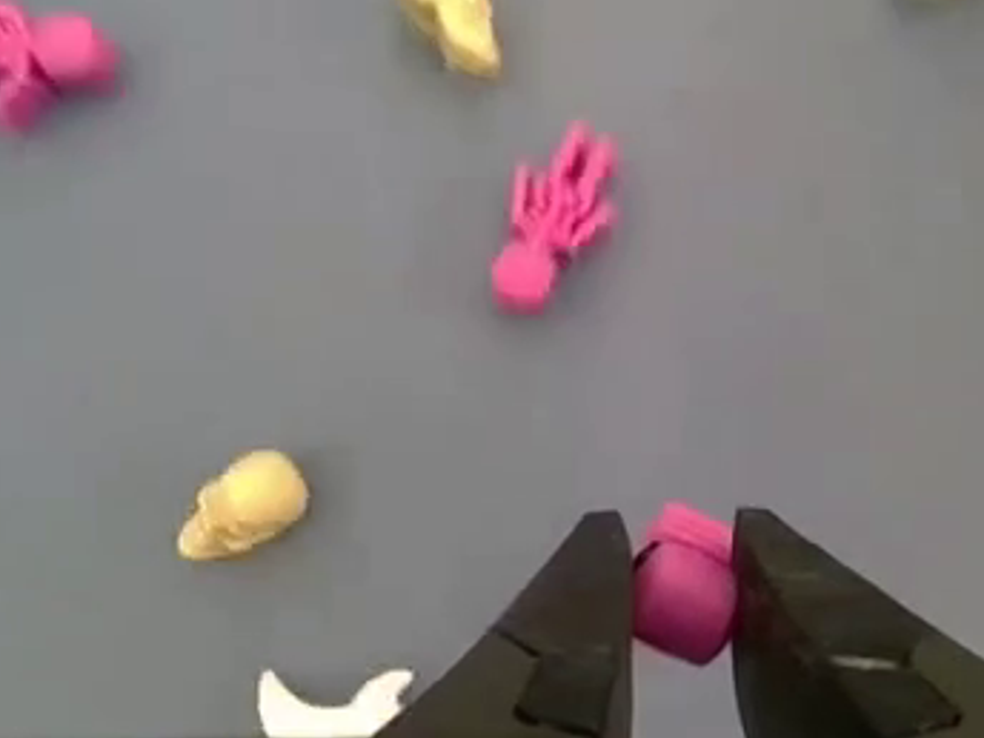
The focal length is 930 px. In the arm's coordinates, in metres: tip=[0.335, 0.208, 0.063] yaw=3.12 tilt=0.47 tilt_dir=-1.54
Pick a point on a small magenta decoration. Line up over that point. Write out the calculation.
Small magenta decoration: pixel (679, 593)
Spot straight below the gripper: (677, 573)
Offset right in the image ~ -0.001 m
Offset up in the image ~ -0.001 m
Image right, in the arm's axes = (cos(yaw), sin(yaw)) = (cos(3.12), sin(3.12)) = (-1.000, 0.022)
Image up, in the arm's axes = (-sin(yaw), cos(yaw)) = (-0.022, -1.000)
Move = offset right * image right + offset up * image up = -0.001 * (-1.000, 0.022) + (-0.001) * (-0.022, -1.000) = (0.001, 0.001) m
Target = tip + move = (0.335, 0.208) + (0.001, 0.001) = (0.336, 0.209) m
Length of the move = sqrt(0.001**2 + 0.001**2) = 0.001 m
Lined up before the move (within 0.02 m)? 0.001 < 0.02, so yes
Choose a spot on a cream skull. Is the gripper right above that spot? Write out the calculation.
Cream skull: pixel (241, 502)
Spot straight below the gripper: (677, 573)
Offset right in the image ~ -0.071 m
Offset up in the image ~ 0.009 m
Image right, in the arm's axes = (cos(yaw), sin(yaw)) = (cos(3.12), sin(3.12)) = (-1.000, 0.022)
Image up, in the arm's axes = (-sin(yaw), cos(yaw)) = (-0.022, -1.000)
Move = offset right * image right + offset up * image up = -0.071 * (-1.000, 0.022) + 0.009 * (-0.022, -1.000) = (0.071, -0.011) m
Target = tip + move = (0.335, 0.208) + (0.071, -0.011) = (0.406, 0.197) m
Length of the move = sqrt(0.071**2 + (-0.011)**2) = 0.072 m
Lined up (within 0.02 m)? 0.072 >= 0.02, so no
